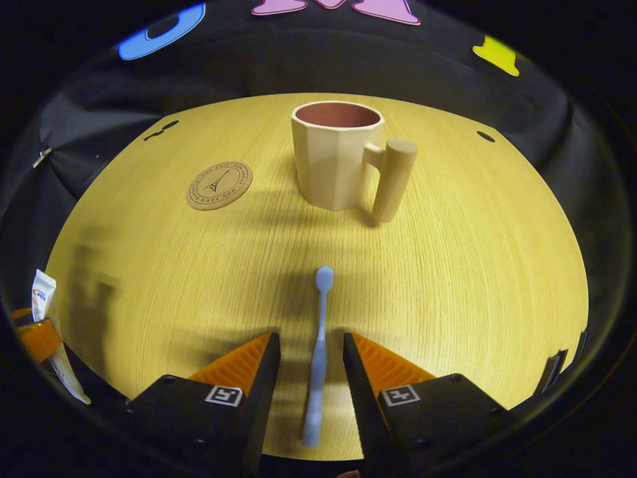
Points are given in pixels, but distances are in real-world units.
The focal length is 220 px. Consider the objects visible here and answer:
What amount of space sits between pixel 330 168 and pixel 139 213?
0.849 feet

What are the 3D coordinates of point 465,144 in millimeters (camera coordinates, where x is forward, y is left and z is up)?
(305, -289, 211)

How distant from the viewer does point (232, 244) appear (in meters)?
0.188

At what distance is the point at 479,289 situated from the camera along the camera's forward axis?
160mm

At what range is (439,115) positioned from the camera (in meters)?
0.383

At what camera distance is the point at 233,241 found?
190mm

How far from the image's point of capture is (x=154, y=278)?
0.166 m

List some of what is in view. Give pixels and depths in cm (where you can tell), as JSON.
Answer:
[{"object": "desktop", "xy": [448, 265], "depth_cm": 17.5}, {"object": "toothpaste", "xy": [44, 299]}, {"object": "cup", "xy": [337, 156], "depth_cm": 15.3}, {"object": "toothbrush", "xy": [317, 352], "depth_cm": 13.6}, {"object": "round coaster", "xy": [219, 186], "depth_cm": 23.3}]

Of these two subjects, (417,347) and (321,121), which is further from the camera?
(321,121)

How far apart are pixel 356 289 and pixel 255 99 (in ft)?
1.814

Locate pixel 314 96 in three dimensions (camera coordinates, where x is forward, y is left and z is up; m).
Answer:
(0.407, 0.005, 0.388)

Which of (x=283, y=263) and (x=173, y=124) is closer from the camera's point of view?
(x=283, y=263)

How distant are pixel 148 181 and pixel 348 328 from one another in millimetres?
367

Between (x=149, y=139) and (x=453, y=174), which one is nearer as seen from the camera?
(x=453, y=174)

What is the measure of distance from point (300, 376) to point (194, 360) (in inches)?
3.50

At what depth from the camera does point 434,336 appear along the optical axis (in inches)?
5.53

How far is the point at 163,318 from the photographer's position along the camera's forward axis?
14.4 cm

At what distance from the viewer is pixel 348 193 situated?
192mm
